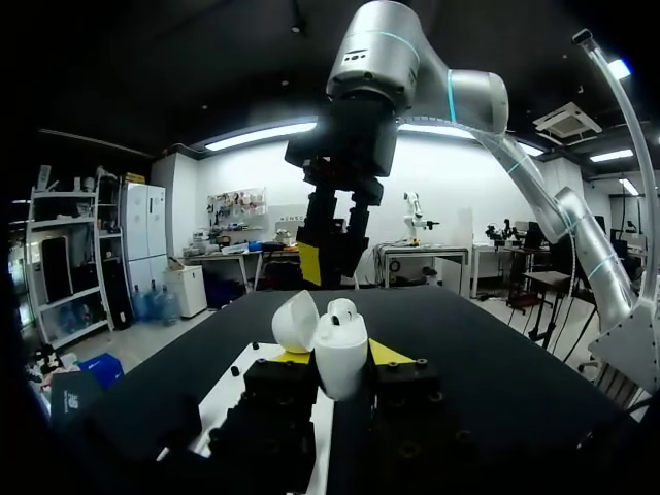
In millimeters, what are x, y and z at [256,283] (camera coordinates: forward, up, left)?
(2659, -303, 1158)

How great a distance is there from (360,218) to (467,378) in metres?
0.254

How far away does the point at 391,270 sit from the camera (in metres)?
2.760

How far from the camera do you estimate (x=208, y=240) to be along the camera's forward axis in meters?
2.944

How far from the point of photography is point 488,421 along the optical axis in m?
0.145

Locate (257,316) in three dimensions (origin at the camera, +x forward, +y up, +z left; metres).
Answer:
(0.492, -0.138, 0.216)

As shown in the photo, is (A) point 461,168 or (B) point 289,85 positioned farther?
(A) point 461,168

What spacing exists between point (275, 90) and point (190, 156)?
6.352ft

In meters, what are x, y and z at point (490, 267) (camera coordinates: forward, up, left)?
(3.043, -0.131, -2.408)

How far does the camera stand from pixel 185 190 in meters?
2.834

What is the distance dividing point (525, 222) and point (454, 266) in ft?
6.299

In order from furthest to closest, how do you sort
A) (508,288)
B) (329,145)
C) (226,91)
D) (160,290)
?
(508,288)
(226,91)
(160,290)
(329,145)

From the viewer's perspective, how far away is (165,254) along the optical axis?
2541 mm

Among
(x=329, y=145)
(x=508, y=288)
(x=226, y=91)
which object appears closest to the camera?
(x=329, y=145)

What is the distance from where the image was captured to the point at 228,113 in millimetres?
2551

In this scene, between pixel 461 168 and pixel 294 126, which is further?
pixel 461 168

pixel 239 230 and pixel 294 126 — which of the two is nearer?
pixel 294 126

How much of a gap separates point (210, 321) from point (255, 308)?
13.2 centimetres

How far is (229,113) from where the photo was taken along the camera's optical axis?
2.552 m

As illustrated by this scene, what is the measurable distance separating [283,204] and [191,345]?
302.7cm

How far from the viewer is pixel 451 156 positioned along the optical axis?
291.5 centimetres

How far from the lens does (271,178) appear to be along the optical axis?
308.1cm

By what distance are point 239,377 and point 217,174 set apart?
153.46 inches
